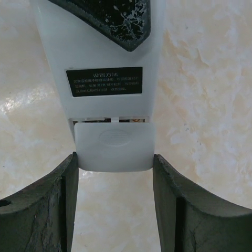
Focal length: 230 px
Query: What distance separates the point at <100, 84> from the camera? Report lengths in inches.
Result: 4.4 inches
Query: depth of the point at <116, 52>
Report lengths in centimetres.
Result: 9.9 centimetres
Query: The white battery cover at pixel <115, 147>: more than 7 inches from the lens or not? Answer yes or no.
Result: no
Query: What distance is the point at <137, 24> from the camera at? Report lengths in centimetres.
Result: 8.5 centimetres
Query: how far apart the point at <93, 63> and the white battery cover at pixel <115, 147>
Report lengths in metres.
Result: 0.054 metres
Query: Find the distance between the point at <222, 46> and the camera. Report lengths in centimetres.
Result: 28.6 centimetres
